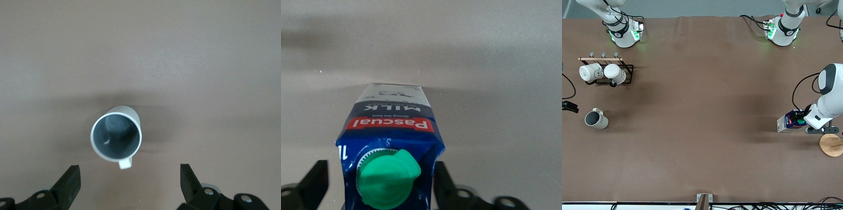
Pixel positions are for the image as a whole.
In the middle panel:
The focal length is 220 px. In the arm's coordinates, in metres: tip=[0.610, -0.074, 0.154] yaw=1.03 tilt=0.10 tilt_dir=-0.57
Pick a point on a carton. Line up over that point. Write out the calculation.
Carton: pixel (390, 127)
Where the gripper would land: (380, 176)
Offset right in the image ≈ 0.009 m
Offset up in the image ≈ 0.049 m
Image right, in the arm's axes = (cos(yaw), sin(yaw)) = (cos(1.03), sin(1.03)) = (0.515, 0.857)
Image up, in the arm's axes = (-sin(yaw), cos(yaw)) = (-0.857, 0.515)
Move = offset right * image right + offset up * image up = 0.009 * (0.515, 0.857) + 0.049 * (-0.857, 0.515) = (-0.037, 0.033) m
Target = tip + move = (0.610, -0.074) + (-0.037, 0.033) = (0.573, -0.041) m
Length of the move = sqrt((-0.037)^2 + 0.033^2) = 0.050 m
Lined up already (within 0.02 m)? 0.050 >= 0.02, so no
